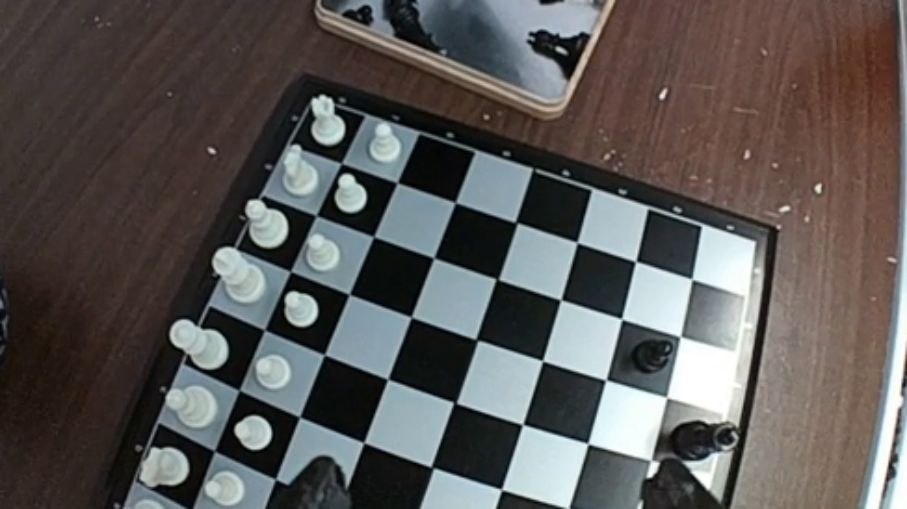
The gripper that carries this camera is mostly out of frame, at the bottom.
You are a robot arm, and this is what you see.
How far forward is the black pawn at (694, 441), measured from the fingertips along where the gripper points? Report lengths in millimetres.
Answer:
121
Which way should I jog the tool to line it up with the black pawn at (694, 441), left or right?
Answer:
right
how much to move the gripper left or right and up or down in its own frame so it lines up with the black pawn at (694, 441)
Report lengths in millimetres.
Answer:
right 91 / down 133
